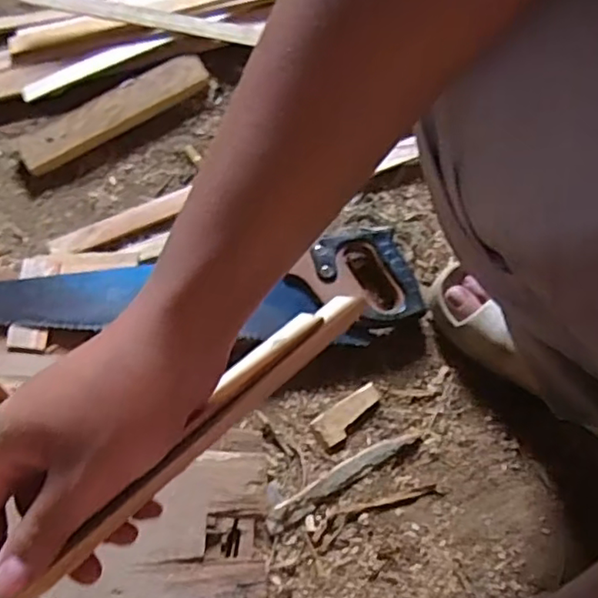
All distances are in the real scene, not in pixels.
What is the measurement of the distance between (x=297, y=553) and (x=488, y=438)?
9.49 inches

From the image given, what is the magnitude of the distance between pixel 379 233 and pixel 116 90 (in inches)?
14.90

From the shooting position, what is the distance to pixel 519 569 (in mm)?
623

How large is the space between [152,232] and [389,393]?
0.336 meters

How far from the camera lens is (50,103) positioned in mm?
768

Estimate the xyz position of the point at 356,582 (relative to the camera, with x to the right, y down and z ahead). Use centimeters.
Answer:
(5.8, 28.8, 60.5)

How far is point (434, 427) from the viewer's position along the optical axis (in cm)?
66.2

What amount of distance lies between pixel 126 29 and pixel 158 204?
0.240 metres

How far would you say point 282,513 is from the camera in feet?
2.026

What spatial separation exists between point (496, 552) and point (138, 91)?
2.233 feet

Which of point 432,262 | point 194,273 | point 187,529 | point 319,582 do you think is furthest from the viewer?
point 432,262

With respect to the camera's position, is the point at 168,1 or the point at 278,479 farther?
the point at 168,1

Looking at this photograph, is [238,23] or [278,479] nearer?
[278,479]

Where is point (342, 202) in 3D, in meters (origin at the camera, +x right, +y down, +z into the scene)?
(0.021, -0.047, 0.299)

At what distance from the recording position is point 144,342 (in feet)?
0.840

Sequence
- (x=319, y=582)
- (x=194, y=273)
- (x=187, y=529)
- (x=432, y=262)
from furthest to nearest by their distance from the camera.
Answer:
1. (x=432, y=262)
2. (x=319, y=582)
3. (x=187, y=529)
4. (x=194, y=273)

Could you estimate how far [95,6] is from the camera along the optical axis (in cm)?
76.4

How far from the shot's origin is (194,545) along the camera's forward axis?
46.4 centimetres

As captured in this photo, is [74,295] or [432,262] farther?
[432,262]

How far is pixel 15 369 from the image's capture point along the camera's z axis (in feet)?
1.936

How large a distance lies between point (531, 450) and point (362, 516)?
198 millimetres

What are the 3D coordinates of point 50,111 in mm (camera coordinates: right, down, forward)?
(-320, -241, 771)

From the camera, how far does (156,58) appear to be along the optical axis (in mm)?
779
